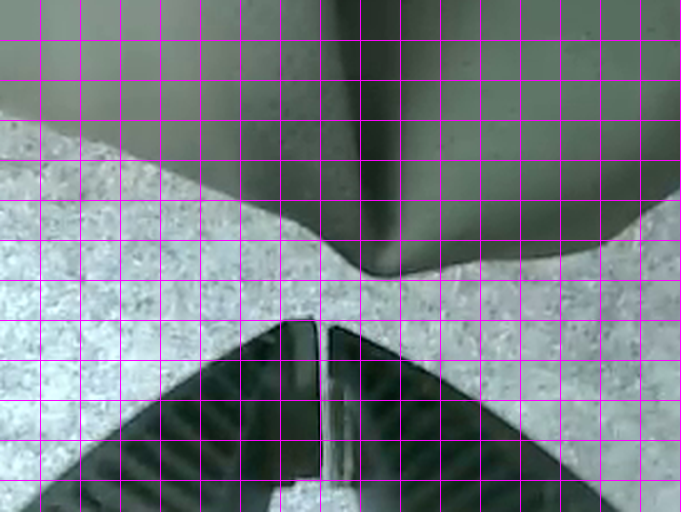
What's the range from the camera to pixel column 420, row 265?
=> Around 0.11 m
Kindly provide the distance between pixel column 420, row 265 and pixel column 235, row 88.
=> Around 0.03 m
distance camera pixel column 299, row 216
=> Around 0.11 m
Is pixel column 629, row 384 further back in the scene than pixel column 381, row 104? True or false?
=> True
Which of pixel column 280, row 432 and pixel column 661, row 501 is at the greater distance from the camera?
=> Pixel column 661, row 501
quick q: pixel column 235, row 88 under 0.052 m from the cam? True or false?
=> False
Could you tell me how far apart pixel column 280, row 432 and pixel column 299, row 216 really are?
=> Around 0.03 m
